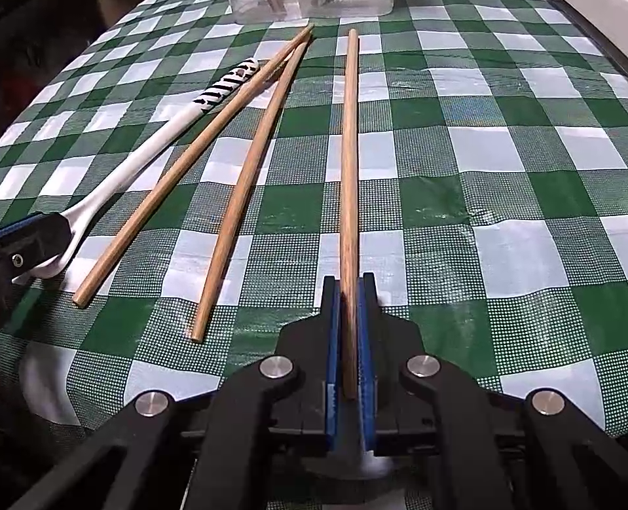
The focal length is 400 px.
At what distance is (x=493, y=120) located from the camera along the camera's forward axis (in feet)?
0.580

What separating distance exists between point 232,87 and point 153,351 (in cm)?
16.3

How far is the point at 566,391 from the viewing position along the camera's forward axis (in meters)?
0.099

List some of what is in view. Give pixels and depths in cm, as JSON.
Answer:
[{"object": "spoon", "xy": [164, 137], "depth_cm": 20.1}, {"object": "wooden chopstick", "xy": [349, 157], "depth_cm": 17.4}]

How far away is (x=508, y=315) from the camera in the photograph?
119mm

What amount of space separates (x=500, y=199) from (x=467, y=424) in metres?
0.109

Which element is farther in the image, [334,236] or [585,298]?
[334,236]

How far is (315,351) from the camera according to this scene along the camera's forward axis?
91 millimetres

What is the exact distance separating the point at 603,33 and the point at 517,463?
11.02 inches

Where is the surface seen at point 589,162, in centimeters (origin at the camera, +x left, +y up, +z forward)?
(-12.7, 3.9, 15.1)

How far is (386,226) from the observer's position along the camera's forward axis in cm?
15.0

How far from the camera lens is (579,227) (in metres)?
0.132

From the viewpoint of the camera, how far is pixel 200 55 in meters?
0.271

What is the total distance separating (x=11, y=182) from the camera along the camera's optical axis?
0.214 metres

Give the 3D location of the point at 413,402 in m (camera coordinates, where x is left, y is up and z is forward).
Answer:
(-0.019, -0.030, 0.075)

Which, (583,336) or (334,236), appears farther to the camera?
(334,236)

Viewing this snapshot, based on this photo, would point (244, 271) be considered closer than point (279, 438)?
No

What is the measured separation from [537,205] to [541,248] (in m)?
0.022
